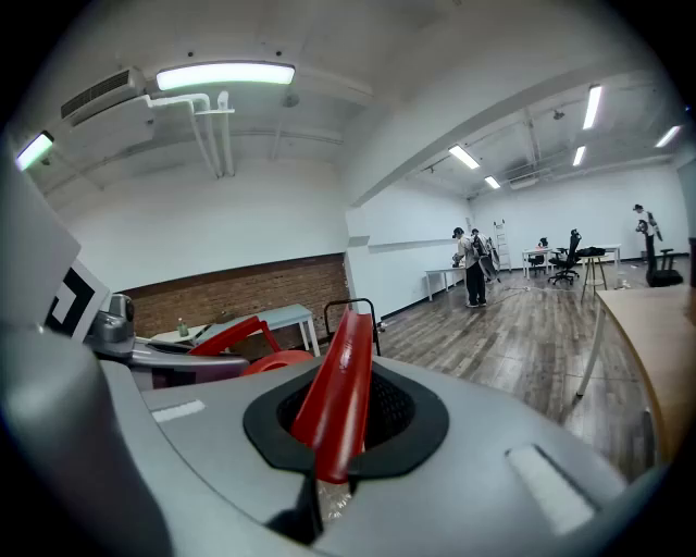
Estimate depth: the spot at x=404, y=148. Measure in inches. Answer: 54
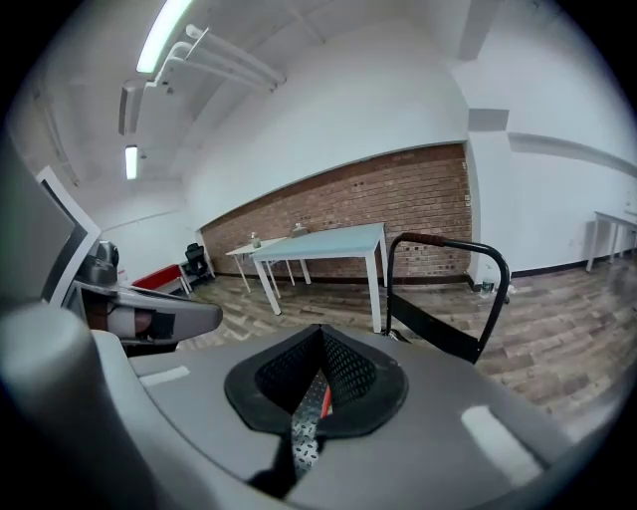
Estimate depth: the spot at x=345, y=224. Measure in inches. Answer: 65
